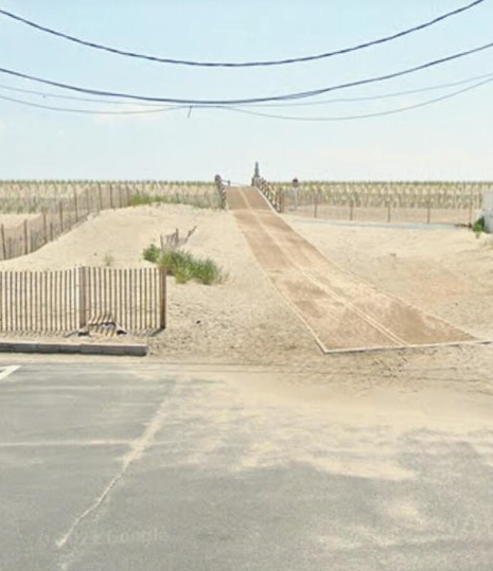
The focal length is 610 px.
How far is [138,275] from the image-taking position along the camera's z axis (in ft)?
62.4

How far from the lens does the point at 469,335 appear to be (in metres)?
13.5

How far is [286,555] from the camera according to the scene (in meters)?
4.30

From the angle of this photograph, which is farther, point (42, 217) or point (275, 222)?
point (275, 222)

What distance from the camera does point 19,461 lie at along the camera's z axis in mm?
6122

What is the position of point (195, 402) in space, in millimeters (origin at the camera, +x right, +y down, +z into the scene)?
(-705, 1619, 8486)

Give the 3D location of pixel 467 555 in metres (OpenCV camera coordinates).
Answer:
(1.56, 1.91, 4.30)

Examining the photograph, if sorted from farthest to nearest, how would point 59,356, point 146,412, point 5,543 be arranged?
point 59,356, point 146,412, point 5,543

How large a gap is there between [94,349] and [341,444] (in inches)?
253

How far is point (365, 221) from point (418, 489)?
139 ft

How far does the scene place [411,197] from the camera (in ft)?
251

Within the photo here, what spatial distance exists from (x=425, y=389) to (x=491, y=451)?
316cm

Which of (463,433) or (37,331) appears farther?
(37,331)

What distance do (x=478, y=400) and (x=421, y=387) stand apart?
1.05 m

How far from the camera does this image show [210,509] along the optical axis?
5002 mm

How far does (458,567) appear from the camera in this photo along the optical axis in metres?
4.14

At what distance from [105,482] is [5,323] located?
901 centimetres

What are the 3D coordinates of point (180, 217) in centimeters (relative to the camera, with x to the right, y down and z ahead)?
(-423, -438, 3917)

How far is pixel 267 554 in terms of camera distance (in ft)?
14.1

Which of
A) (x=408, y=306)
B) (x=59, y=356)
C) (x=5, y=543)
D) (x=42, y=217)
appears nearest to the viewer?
(x=5, y=543)

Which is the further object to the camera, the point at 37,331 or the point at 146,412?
the point at 37,331

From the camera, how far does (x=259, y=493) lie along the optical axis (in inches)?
209

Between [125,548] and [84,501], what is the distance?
914mm
